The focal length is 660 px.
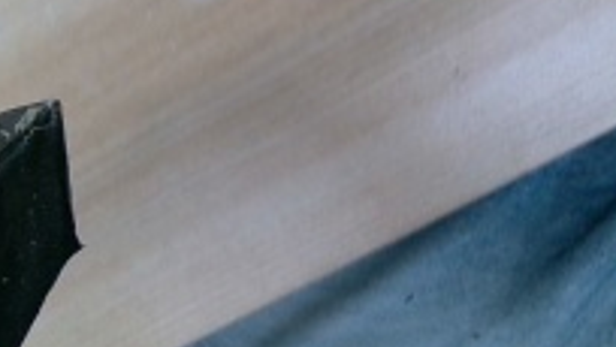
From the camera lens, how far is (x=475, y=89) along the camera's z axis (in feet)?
0.459

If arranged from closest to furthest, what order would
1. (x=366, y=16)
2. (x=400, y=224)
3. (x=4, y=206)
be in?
(x=4, y=206)
(x=366, y=16)
(x=400, y=224)

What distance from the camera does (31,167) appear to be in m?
0.085

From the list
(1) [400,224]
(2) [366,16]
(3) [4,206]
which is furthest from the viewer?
(1) [400,224]

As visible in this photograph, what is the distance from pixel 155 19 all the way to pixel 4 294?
0.229 feet

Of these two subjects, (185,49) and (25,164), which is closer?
(25,164)

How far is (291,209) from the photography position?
151mm

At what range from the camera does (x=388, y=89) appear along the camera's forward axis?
0.458 feet

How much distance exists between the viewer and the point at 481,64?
0.452ft

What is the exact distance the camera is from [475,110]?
0.142 m

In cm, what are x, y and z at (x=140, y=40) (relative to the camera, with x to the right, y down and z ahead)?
(-3.5, -2.8, 13.4)

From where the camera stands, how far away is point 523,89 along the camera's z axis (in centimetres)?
14.0

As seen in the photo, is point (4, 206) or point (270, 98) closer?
point (4, 206)

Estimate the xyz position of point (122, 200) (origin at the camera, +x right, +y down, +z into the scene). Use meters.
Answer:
(-0.042, 0.006, 0.149)

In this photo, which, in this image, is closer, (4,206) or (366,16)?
(4,206)

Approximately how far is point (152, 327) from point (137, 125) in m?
0.054

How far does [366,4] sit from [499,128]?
40 mm

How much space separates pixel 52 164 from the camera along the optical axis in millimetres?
92

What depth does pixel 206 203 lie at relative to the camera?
150 millimetres

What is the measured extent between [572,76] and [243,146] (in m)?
0.072

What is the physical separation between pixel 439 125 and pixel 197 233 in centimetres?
6.0

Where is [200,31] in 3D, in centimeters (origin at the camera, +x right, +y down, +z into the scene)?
(-2.2, -2.9, 13.3)
